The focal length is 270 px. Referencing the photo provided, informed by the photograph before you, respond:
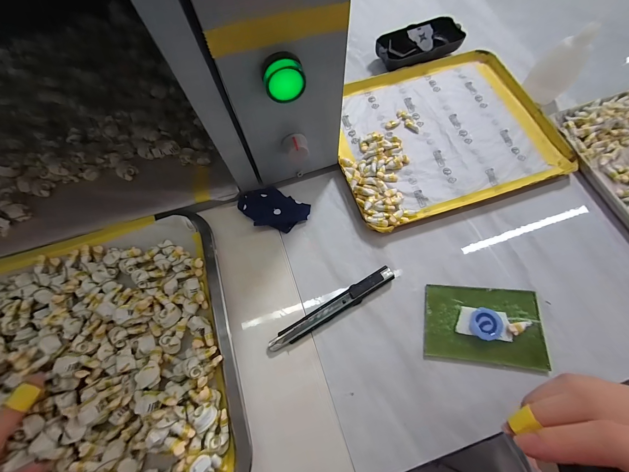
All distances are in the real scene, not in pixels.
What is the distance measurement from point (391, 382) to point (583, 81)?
0.445 m

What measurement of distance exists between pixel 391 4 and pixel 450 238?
14.79 inches

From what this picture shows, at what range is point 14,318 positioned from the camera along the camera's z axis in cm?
24.7

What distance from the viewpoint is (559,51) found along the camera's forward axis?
0.295 metres

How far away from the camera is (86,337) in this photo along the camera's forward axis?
0.238 m

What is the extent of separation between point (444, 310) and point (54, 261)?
1.269ft

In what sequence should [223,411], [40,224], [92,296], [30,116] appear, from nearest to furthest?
[223,411], [92,296], [40,224], [30,116]

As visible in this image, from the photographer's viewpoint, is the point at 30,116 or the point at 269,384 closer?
the point at 269,384

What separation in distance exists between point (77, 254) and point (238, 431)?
0.229 meters

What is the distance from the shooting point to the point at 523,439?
15.3 centimetres

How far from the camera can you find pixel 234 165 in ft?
0.830

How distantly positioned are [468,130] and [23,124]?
1.712 ft

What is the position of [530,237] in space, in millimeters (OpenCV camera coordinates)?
(220, 1, 276)

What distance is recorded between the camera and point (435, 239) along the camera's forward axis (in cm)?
28.4

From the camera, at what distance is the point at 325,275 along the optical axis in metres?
0.277

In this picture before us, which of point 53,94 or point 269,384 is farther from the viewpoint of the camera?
point 53,94

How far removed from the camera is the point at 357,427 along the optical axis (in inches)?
9.03

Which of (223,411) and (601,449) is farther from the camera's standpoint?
(223,411)

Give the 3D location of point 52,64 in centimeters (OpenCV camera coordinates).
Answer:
(-33.1, -21.6, 34.2)

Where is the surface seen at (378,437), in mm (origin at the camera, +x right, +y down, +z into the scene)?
(53, 168, 226)

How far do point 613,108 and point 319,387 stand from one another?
17.08 inches

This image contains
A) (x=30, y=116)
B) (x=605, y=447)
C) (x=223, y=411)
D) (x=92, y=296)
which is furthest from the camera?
(x=30, y=116)

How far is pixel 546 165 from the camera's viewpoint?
0.298 meters
